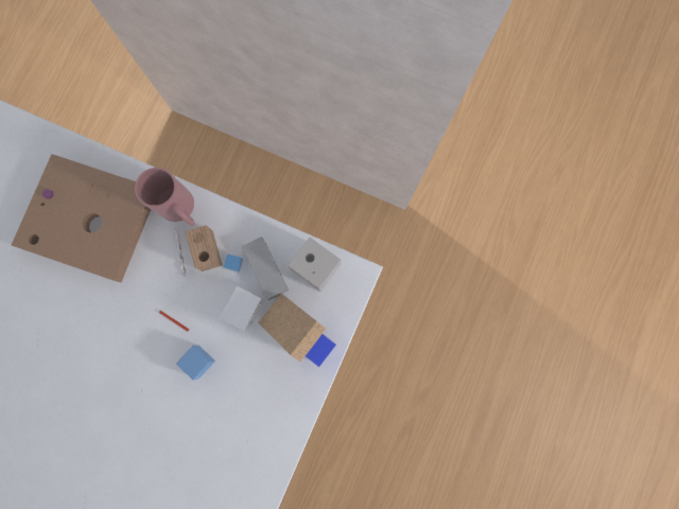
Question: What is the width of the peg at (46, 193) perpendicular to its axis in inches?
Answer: 0.6 inches

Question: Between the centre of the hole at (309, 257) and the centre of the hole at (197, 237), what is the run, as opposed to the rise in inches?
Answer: 7.6 inches

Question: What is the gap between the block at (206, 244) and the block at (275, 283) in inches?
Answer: 1.7 inches

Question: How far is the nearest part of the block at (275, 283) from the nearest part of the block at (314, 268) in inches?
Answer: 0.7 inches

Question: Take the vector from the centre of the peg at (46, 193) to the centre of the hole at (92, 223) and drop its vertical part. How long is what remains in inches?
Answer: 3.7 inches

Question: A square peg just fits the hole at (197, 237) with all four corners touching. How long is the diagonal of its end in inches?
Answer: 0.7 inches

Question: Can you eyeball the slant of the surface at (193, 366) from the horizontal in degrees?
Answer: 0°

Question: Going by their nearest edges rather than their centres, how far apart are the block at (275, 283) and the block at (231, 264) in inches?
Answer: 0.4 inches

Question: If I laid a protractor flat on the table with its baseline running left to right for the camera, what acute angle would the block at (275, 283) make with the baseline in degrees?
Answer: 63°

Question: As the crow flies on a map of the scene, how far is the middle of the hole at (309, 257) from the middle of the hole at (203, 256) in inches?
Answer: 7.1 inches

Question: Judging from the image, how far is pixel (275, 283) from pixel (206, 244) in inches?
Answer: 5.3 inches

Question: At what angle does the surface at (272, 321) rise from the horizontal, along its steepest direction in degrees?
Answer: 50°

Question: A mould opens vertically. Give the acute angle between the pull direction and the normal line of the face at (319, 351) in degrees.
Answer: 0°

